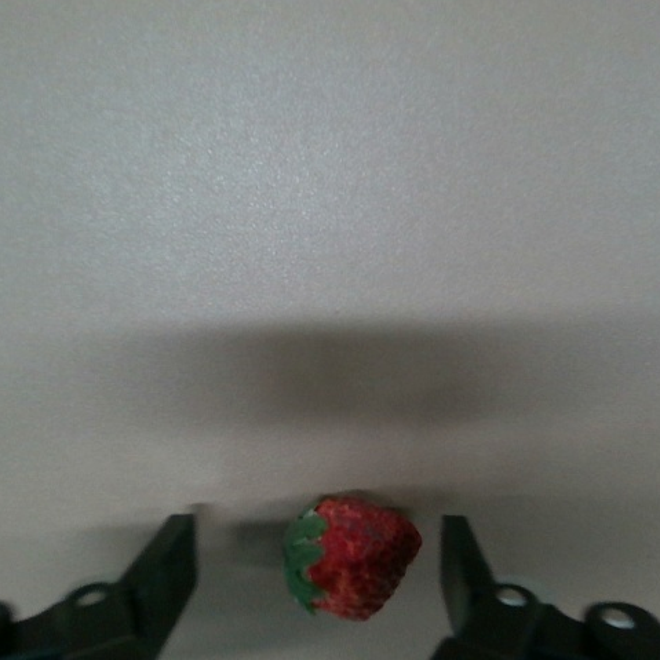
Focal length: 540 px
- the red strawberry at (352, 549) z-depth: 0.14 m.
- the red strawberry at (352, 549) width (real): 0.03 m.
